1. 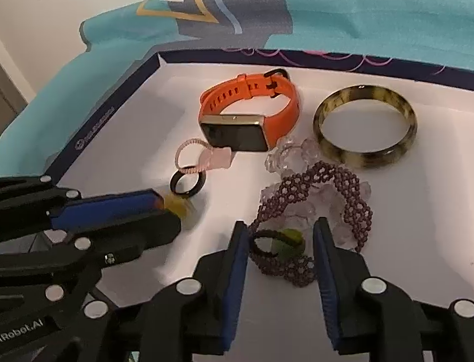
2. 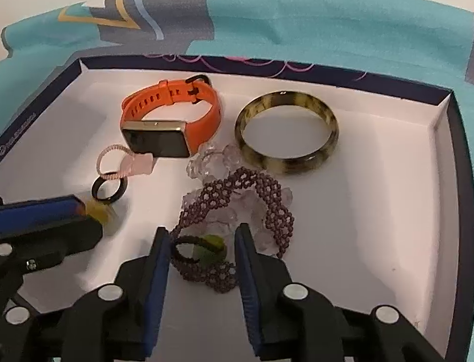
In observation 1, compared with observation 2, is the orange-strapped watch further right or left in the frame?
Right
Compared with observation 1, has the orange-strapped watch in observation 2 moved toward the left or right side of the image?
Left
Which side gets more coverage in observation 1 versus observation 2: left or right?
Left
